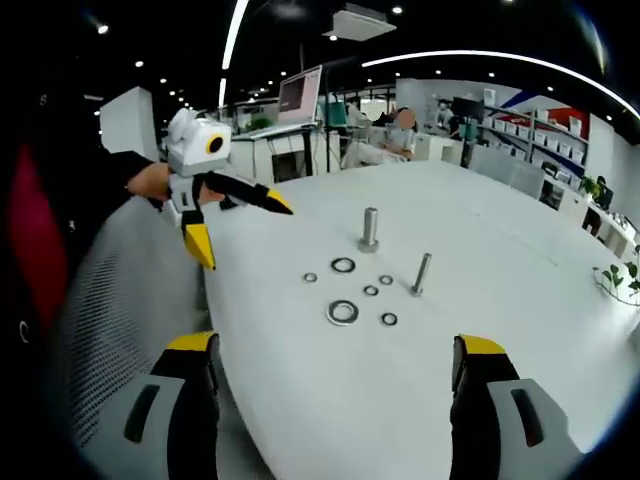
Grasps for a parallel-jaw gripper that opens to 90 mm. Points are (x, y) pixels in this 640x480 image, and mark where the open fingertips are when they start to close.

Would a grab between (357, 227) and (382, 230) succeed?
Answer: Yes

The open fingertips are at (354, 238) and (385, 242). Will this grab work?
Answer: No

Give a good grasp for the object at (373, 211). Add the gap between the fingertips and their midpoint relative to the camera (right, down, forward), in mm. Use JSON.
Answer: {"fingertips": [[356, 227], [384, 229]], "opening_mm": 42, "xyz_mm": [63, -24, 309]}

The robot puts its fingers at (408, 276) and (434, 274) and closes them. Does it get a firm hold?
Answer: Yes

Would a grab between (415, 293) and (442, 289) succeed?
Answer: No

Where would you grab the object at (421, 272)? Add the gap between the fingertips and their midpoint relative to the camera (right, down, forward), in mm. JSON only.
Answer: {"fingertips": [[412, 269], [430, 282]], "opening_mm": 29, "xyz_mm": [110, 36, 229]}

